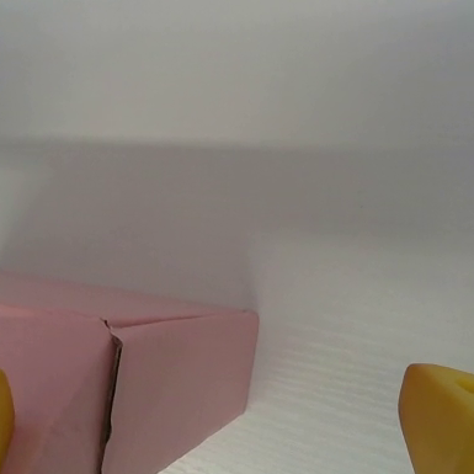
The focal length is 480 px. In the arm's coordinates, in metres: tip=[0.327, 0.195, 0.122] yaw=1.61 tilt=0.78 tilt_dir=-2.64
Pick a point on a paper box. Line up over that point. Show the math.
Paper box: pixel (124, 378)
Where the gripper would land: (316, 355)
Error right in the picture ≈ -0.023 m
Error up in the picture ≈ 0.001 m
Picture right, in the arm's axes = (cos(yaw), sin(yaw)) = (cos(1.61), sin(1.61)) = (-0.039, 0.999)
Picture up, in the arm's axes = (-sin(yaw), cos(yaw)) = (-0.999, -0.039)
Move = error right × picture right + error up × picture up = -0.023 × (-0.039, 0.999) + 0.001 × (-0.999, -0.039) = (0.000, -0.023) m
New position = tip + move = (0.327, 0.195) + (0.000, -0.023) = (0.327, 0.172) m
Length of the move = √(0.000² + (-0.023)²) = 0.023 m
Lined up before moving (within 0.02 m)? 0.023 ≥ 0.02, so no
